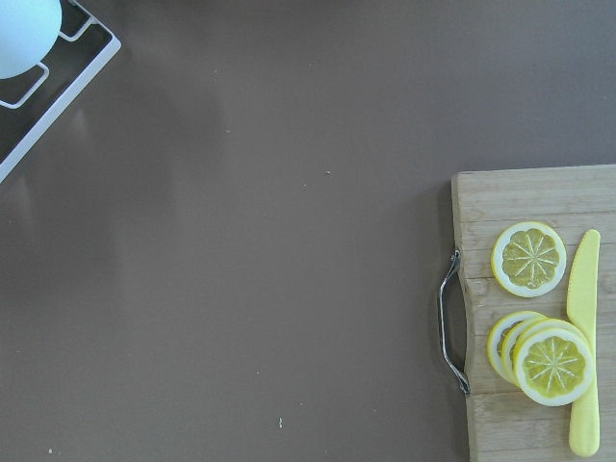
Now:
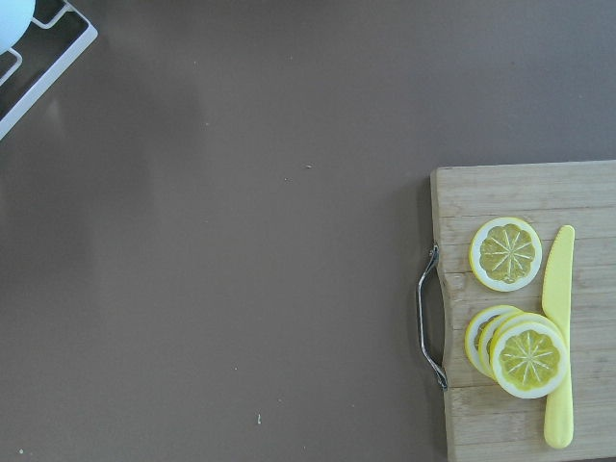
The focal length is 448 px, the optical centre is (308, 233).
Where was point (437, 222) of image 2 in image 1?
[458, 227]
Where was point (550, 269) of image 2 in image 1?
[574, 274]
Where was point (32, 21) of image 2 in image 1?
[59, 35]
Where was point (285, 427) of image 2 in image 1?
[306, 432]
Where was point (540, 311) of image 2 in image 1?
[565, 317]
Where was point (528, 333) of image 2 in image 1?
[553, 339]
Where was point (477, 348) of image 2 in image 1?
[500, 355]
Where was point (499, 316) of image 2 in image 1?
[522, 322]
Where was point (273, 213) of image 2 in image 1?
[294, 219]
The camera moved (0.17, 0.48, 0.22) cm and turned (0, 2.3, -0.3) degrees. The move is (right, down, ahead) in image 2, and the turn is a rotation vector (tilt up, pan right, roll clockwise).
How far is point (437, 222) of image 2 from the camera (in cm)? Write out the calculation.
Match in image 1: (458, 227)
Lens distortion: small
With the camera's turn undone = (458, 227) rotated by (0, -2.3, 0.3) degrees = (438, 228)
Disparity in y = 228 - 222 = 6 px, too small to triangulate
Depth: about 35.9 cm
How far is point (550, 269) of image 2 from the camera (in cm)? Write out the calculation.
Match in image 1: (574, 274)
Lens distortion: small
With the camera's turn undone = (574, 274) rotated by (0, -2.3, 0.3) degrees = (550, 274)
Disparity in y = 274 - 269 = 5 px, too small to triangulate
Depth: about 35.5 cm
